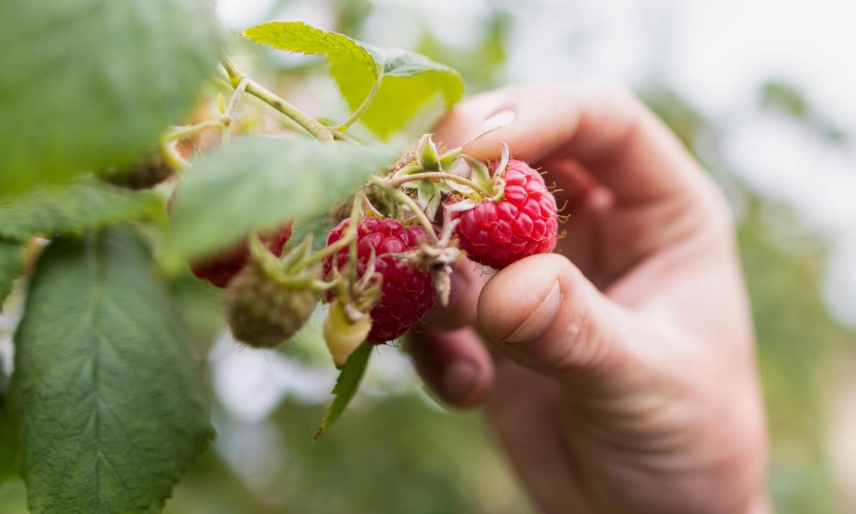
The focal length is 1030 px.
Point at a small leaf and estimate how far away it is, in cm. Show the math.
Location: (265, 187)
Endpoints: (173, 216), (397, 151)
Apparent size = sqrt((397 - 173)**2 + (216 - 151)**2) = 233 px
Physical size ~ 3.4 cm
Depth = focal length * physical size / apparent size = 1030 * 3.4 / 233 = 15.0 cm
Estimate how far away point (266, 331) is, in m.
0.176
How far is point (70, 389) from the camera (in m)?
0.209
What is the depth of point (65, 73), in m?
0.146
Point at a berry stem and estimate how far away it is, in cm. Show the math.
Location: (276, 103)
Endpoints: (222, 61), (332, 140)
Apparent size = sqrt((332 - 222)**2 + (140 - 61)**2) = 135 px
Physical size ~ 2.6 cm
Depth = focal length * physical size / apparent size = 1030 * 2.6 / 135 = 19.8 cm
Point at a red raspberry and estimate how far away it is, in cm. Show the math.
Location: (393, 272)
Endpoints: (367, 217), (409, 328)
Apparent size = sqrt((409 - 367)**2 + (328 - 217)**2) = 119 px
Physical size ~ 2.3 cm
Depth = focal length * physical size / apparent size = 1030 * 2.3 / 119 = 19.9 cm
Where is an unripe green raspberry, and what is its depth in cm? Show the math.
Location: (266, 307)
Endpoints: (226, 300), (311, 315)
Apparent size = sqrt((311 - 226)**2 + (315 - 300)**2) = 86 px
Physical size ~ 1.5 cm
Depth = focal length * physical size / apparent size = 1030 * 1.5 / 86 = 18.0 cm
